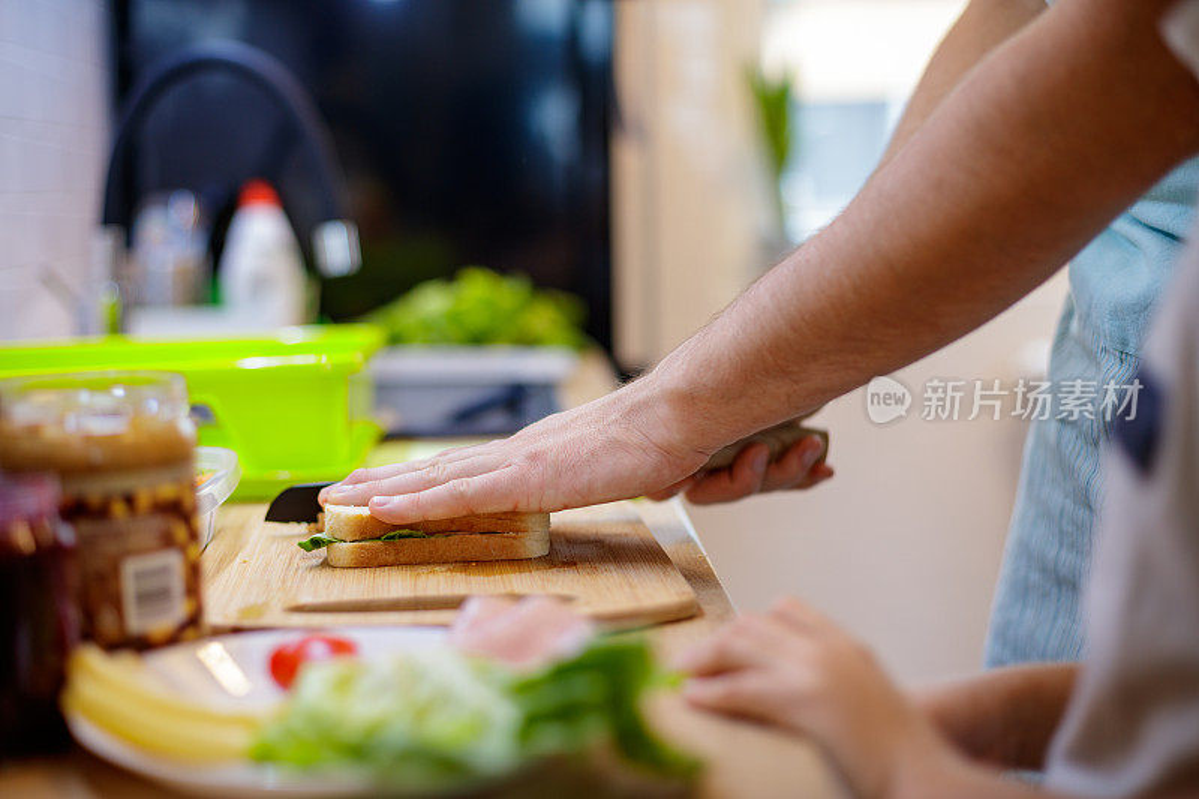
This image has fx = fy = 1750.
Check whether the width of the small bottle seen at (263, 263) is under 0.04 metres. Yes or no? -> No.
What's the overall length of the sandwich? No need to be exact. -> 0.14 metres.
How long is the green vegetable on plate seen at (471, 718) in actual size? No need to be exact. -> 0.16 metres.
